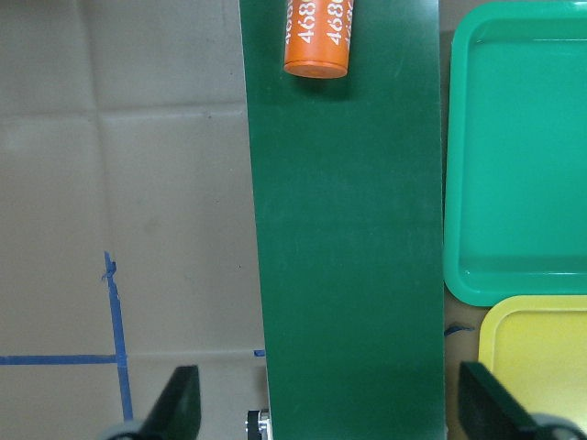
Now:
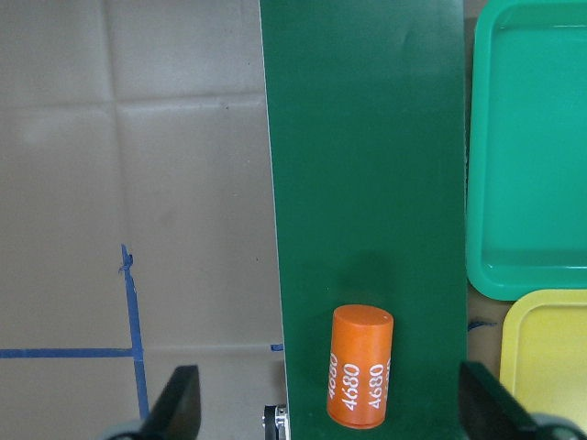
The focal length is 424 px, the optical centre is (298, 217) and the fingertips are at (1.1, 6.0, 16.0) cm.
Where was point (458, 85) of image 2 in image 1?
[434, 98]
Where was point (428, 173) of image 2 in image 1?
[406, 182]
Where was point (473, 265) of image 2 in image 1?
[451, 272]
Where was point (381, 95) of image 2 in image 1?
[359, 104]
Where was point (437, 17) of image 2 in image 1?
[412, 32]
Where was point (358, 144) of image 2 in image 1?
[336, 151]
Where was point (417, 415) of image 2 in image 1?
[398, 417]
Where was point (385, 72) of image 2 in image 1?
[363, 83]
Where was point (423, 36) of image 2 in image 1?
[399, 49]
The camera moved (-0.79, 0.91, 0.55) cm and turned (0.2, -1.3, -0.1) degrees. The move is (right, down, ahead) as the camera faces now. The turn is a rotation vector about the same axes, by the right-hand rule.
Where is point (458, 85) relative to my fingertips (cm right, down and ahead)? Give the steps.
In image 1: (434, 98)
Lens distortion: small
With the camera's turn undone = (434, 98) rotated by (-0.2, 1.3, 0.1) degrees = (445, 99)
Shift in y = 99 - 85 = 14 px
Pixels from centre = 99 - 217 = -118 px
Depth = (focal length · move down - pixels from centre · move ahead) / shift = (424 · 0.91 - (-118) · 0.55) / 14 = (385.84 - (-64.9)) / 14 = 450.74 / 14 = 32.2 cm
Right of the camera = (x - centre x) · depth / focal length = (458 - 298) · 32.2 / 424 = 12.2 cm
Down from the camera = (y - centre y) · depth / focal length = (85 - 217) · 32.2 / 424 = -10.0 cm
Offset = (right, down, depth) - fingertips = (12.2, -10.0, 32.2) - (1.1, 6.0, 16.0) = (11.1, -16.0, 16.2) cm
Would closing now pinch that exact spot? no
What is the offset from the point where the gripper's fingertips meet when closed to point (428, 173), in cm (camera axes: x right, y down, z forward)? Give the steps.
In image 1: (406, 182)
Lens distortion: small
With the camera's turn undone = (406, 182) rotated by (-0.2, 1.3, 0.1) degrees = (416, 183)
Shift in x = 416 - 428 = -12 px
Pixels from centre = 416 - 298 = 118 px
Depth = (focal length · move right - pixels from centre · move ahead) / shift = (424 · (-0.79) - 118 · 0.55) / (-12) = (-334.96 - 64.9) / (-12) = -399.86 / (-12) = 33.3 cm
Right of the camera = (x - centre x) · depth / focal length = (428 - 298) · 33.3 / 424 = 10.2 cm
Down from the camera = (y - centre y) · depth / focal length = (173 - 217) · 33.3 / 424 = -3.5 cm
Offset = (right, down, depth) - fingertips = (10.2, -3.5, 33.3) - (1.1, 6.0, 16.0) = (9.1, -9.5, 17.3) cm
Would closing now pinch that exact spot? no
